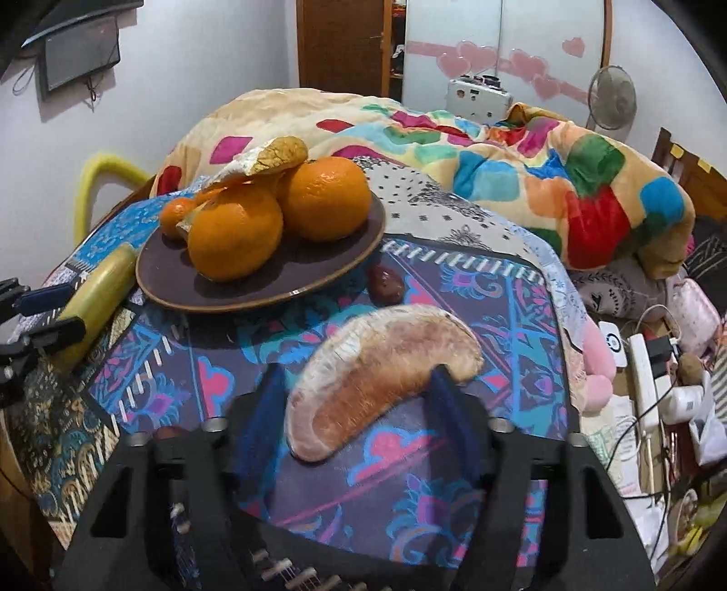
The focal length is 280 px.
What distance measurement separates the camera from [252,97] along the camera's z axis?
0.593 metres

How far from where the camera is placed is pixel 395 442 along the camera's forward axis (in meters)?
0.110

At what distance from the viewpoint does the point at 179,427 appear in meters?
0.100

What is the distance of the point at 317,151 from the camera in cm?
40.2

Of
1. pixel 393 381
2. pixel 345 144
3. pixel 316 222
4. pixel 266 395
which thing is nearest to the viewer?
pixel 266 395

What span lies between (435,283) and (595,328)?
372 millimetres

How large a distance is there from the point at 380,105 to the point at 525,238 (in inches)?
25.30

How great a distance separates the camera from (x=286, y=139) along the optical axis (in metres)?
0.151

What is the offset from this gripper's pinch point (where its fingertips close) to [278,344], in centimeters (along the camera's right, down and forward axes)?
(-4.1, -1.4, 1.4)

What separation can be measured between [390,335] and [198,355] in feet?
0.342

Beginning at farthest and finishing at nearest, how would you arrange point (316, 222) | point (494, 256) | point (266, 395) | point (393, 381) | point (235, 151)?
point (235, 151)
point (494, 256)
point (316, 222)
point (393, 381)
point (266, 395)

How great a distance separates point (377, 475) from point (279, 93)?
88.6cm

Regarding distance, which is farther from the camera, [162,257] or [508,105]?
[508,105]

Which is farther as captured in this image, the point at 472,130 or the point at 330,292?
the point at 472,130

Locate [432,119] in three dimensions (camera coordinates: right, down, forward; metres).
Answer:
(0.256, -0.601, 0.765)

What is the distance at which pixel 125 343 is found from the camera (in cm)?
14.0

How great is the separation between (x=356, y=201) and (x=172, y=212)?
150mm

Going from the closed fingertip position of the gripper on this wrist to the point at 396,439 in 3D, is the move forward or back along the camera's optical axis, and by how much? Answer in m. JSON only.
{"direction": "back", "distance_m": 0.019}

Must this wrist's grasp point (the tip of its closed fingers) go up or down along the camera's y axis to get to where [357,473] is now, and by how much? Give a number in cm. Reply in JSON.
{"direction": "down", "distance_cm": 3.4}

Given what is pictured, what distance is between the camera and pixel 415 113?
0.795 meters

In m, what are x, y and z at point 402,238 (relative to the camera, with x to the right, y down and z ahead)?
(0.036, -0.048, 0.208)

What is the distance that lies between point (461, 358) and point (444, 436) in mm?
37

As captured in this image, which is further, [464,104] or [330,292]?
[464,104]

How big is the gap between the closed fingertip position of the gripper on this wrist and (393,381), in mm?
19

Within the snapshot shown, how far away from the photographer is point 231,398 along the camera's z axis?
0.397ft

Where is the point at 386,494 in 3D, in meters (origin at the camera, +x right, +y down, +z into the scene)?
(0.013, 0.078, 0.094)

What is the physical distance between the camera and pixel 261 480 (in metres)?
0.096
